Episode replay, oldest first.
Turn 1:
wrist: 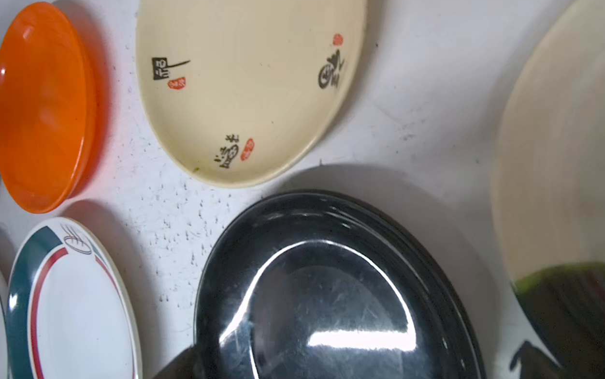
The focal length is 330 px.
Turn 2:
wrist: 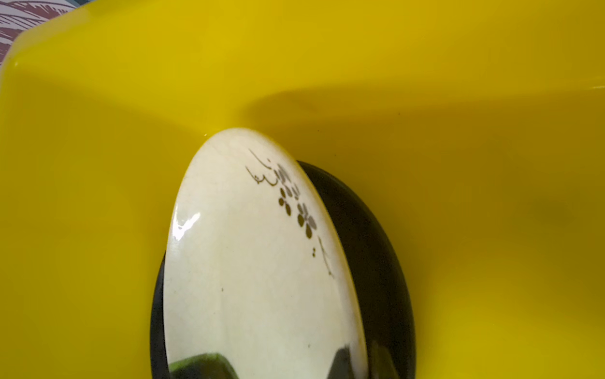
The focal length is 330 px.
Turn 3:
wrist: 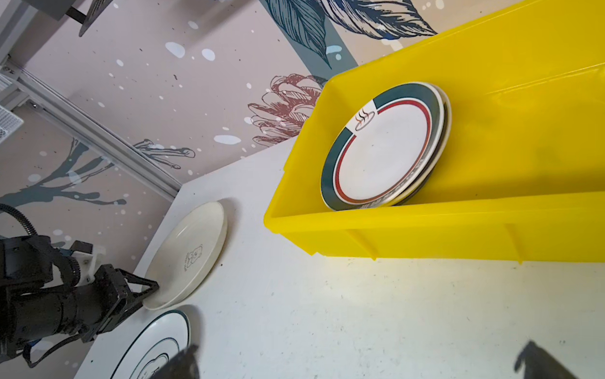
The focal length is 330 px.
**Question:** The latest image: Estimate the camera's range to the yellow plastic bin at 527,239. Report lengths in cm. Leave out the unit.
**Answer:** 23

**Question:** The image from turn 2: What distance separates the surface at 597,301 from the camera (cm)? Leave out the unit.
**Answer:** 10

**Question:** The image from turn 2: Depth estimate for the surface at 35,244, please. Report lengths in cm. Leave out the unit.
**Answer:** 17

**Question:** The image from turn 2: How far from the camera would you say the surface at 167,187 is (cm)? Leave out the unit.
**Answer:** 21

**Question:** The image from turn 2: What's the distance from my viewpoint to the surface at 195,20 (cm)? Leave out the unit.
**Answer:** 11

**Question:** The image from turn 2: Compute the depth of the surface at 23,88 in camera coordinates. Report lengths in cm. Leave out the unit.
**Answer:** 16

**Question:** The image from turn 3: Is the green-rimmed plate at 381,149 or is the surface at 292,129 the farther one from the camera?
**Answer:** surface at 292,129

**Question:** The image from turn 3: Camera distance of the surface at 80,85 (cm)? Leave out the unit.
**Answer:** 77

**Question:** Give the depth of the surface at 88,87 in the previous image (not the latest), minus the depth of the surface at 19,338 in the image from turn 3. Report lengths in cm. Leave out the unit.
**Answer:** -31

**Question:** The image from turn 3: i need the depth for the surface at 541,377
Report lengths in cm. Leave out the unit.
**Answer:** 8

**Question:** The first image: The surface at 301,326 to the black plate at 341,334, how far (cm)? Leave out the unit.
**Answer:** 2

